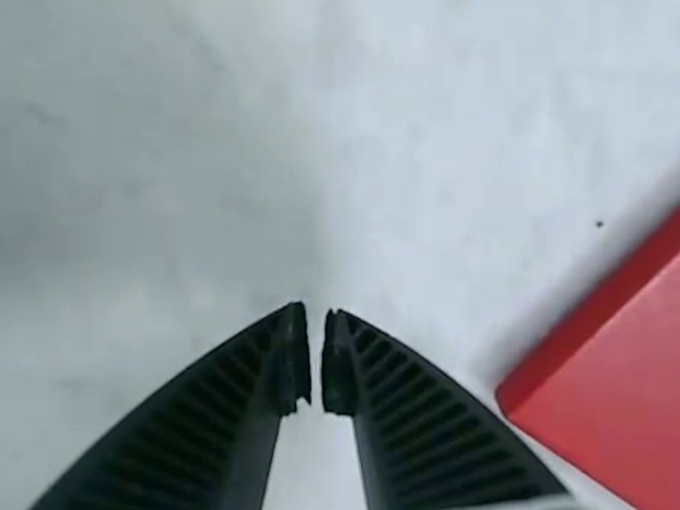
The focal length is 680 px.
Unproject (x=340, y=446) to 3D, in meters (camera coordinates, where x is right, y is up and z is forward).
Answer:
(0.000, -0.039, 0.138)

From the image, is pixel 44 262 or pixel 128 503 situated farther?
pixel 44 262

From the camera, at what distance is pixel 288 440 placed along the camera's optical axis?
0.455 feet

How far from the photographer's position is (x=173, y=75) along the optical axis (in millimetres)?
110

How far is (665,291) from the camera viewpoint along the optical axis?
0.11 m

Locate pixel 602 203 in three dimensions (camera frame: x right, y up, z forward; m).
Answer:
(0.045, 0.009, 0.115)

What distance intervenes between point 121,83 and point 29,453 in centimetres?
8.1

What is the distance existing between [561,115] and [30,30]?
8.6cm

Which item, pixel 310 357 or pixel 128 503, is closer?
pixel 128 503

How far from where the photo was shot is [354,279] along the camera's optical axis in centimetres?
12.3

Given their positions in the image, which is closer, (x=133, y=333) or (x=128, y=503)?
(x=128, y=503)

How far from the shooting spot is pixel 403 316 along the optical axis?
126mm

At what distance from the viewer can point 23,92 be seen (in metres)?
0.11

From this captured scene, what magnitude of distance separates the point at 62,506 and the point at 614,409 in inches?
3.62

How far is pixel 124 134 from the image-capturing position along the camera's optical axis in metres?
0.11

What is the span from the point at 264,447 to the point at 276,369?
0.01 meters

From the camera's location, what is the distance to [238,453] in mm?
93
